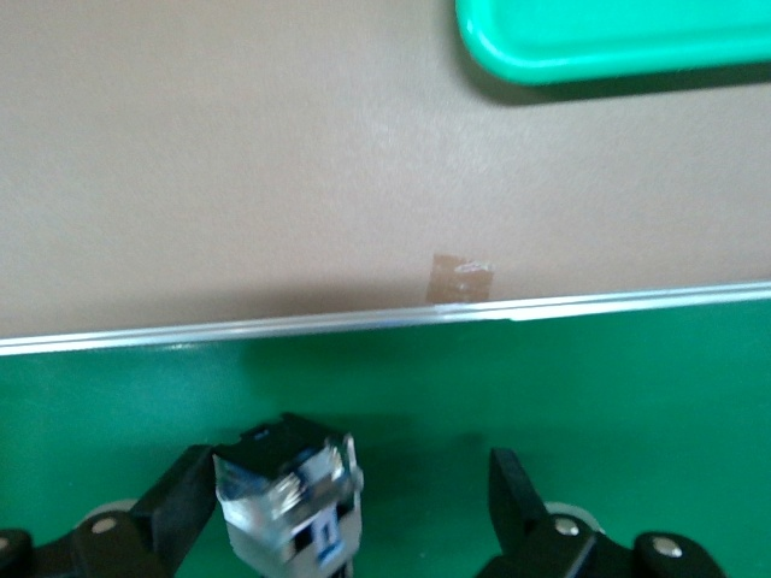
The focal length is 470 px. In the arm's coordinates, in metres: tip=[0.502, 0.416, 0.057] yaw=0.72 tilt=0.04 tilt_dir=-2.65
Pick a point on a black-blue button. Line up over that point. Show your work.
Black-blue button: pixel (290, 499)
Where the gripper would land: (357, 460)
Gap right in the image ≈ -0.016 m
Gap up in the image ≈ 0.005 m, ignoring height (the point only appears below the landing spot because of the viewpoint)
Image right, in the arm's axes = (cos(yaw), sin(yaw)) = (cos(0.72), sin(0.72)) = (0.752, 0.659)
Image up, in the arm's axes = (-sin(yaw), cos(yaw)) = (-0.659, 0.752)
Move = gap right · image right + gap up · image up = -0.016 · (0.752, 0.659) + 0.005 · (-0.659, 0.752) = (-0.015, -0.007) m
New position = tip + move = (0.502, 0.416) + (-0.015, -0.007) = (0.487, 0.409) m
Distance to move = √((-0.015)² + (-0.007)²) = 0.017 m
Lined up before moving (within 0.02 m)? 0.017 < 0.02, so yes
